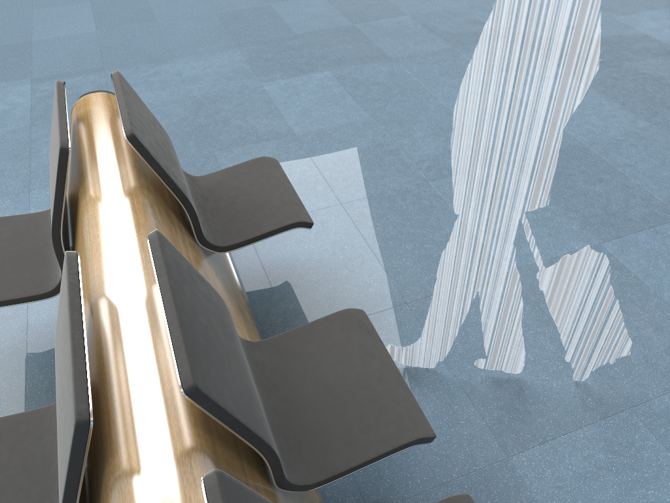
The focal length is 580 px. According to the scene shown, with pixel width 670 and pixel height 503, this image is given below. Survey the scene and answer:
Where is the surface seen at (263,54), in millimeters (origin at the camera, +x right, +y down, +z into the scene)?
(-533, -1462, 4314)

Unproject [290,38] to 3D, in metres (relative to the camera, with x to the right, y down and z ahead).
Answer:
(-0.34, -1.66, 4.53)

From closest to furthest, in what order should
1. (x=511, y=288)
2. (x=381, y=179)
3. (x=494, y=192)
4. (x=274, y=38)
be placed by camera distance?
(x=494, y=192) < (x=511, y=288) < (x=381, y=179) < (x=274, y=38)

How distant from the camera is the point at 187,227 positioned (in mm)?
2058

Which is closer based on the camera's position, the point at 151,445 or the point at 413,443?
the point at 151,445

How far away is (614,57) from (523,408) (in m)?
3.17

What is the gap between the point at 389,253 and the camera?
264 centimetres

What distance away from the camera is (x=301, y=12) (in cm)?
496

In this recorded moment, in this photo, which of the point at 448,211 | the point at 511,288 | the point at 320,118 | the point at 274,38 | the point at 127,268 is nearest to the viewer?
the point at 127,268

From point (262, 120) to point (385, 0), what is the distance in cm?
227

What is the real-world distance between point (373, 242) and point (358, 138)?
933 mm

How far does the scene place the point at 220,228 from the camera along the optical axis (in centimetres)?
219

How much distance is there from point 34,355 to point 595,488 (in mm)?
2044

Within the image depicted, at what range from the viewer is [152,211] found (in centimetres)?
170

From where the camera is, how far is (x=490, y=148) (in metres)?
1.52

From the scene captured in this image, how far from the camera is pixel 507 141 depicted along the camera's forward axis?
150cm

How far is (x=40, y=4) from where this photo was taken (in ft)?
17.2

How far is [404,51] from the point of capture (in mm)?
4305

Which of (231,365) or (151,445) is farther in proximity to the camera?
(231,365)

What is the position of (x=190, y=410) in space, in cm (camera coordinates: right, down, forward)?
(-29, 32, 116)

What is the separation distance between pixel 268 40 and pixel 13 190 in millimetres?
2288

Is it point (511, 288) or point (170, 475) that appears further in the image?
point (511, 288)

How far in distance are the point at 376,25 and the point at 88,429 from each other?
4336 mm
